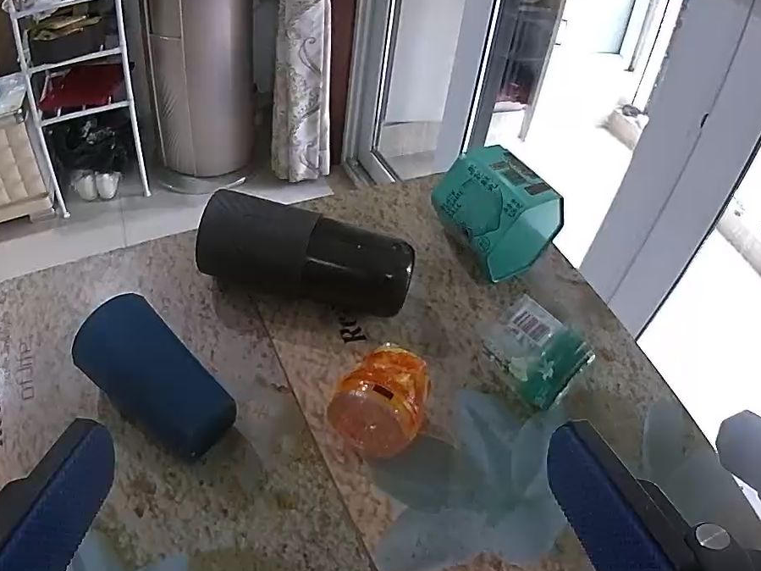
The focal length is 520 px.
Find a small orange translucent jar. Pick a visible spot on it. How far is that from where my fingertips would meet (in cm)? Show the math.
Where the fingertips would meet: pixel (338, 410), depth ≈ 13.1 cm
Small orange translucent jar: pixel (375, 409), depth ≈ 32.5 cm
Ahead = object depth − fingertip depth = 32.5 − 13.1 = 19.4 cm
Right of the fingertips ≈ 2.3 cm
Down from the fingertips ≈ 5.1 cm
Straight-line distance = √(ahead² + right² + down²) = √(19.4² + 2.3² + 5.1²) = 20.2 cm
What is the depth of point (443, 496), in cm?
34.3
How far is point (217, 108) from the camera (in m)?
1.558
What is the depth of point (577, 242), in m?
1.747
